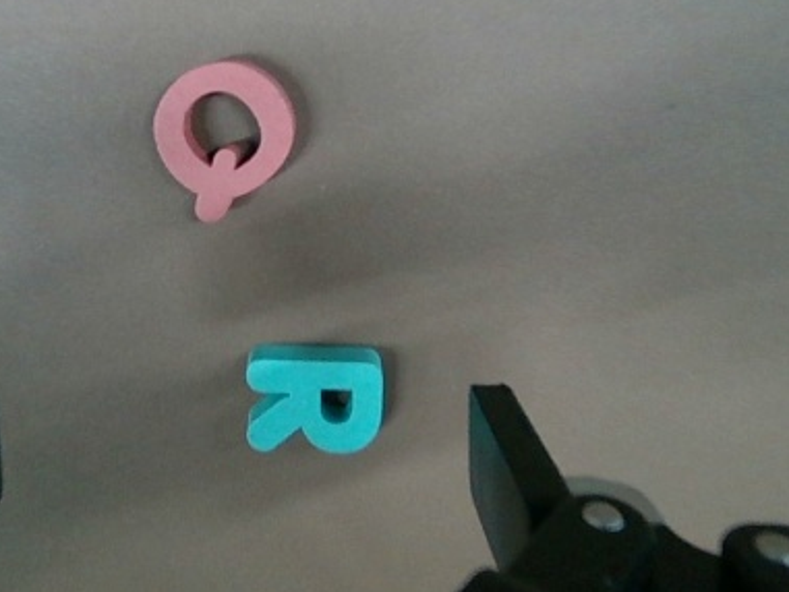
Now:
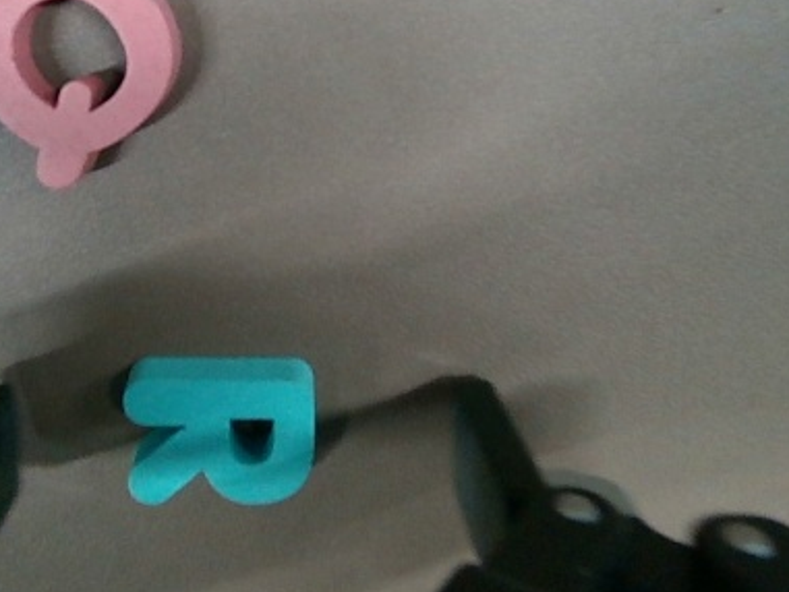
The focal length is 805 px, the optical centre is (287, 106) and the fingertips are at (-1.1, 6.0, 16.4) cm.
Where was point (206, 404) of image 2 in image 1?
[304, 379]
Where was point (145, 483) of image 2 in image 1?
[259, 435]
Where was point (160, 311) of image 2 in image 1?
[274, 310]
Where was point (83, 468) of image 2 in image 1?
[214, 422]
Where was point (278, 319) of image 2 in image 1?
[357, 319]
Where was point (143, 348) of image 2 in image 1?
[261, 336]
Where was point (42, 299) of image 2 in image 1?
[190, 298]
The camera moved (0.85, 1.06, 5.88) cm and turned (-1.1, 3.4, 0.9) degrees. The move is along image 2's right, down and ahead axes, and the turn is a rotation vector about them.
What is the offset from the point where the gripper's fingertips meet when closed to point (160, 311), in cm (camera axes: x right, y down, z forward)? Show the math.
Match in image 1: (274, 310)
Lens distortion: small
With the camera's turn undone = (274, 310) rotated by (1.1, -3.4, -0.9) degrees = (229, 295)
Disparity in x = 229 - 160 = 69 px
Pixels from centre = 229 - 287 = -58 px
Depth = (focal length * move right - pixels from centre * move ahead) / disparity = (805 * 0.85 - (-58) * 5.88) / 69 = (684.25 - (-341.04)) / 69 = 1025.29 / 69 = 14.9 cm
Right of the camera = (x - centre x) * depth / focal length = (160 - 287) * 14.9 / 805 = -2.4 cm
Down from the camera = (y - centre y) * depth / focal length = (311 - 106) * 14.9 / 805 = 3.8 cm
From the fingertips = (right, down, depth) - fingertips = (-2.4, 3.8, 14.9) - (-1.1, 6.0, 16.4) = (-1.3, -2.2, -1.5) cm
Between the fingers? no
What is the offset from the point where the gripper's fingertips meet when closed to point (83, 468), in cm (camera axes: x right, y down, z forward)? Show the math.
Match in image 1: (214, 422)
Lens distortion: small
With the camera's turn undone = (214, 422) rotated by (1.1, -3.4, -0.9) degrees = (171, 408)
Disparity in x = 171 - 83 = 88 px
Pixels from centre = 171 - 287 = -116 px
Depth = (focal length * move right - pixels from centre * move ahead) / disparity = (805 * 0.85 - (-116) * 5.88) / 88 = (684.25 - (-682.08)) / 88 = 1366.33 / 88 = 15.5 cm
Right of the camera = (x - centre x) * depth / focal length = (83 - 287) * 15.5 / 805 = -3.9 cm
Down from the camera = (y - centre y) * depth / focal length = (468 - 106) * 15.5 / 805 = 7.0 cm
From the fingertips = (right, down, depth) - fingertips = (-3.9, 7.0, 15.5) - (-1.1, 6.0, 16.4) = (-2.8, 1.0, -0.9) cm
Between the fingers? maybe
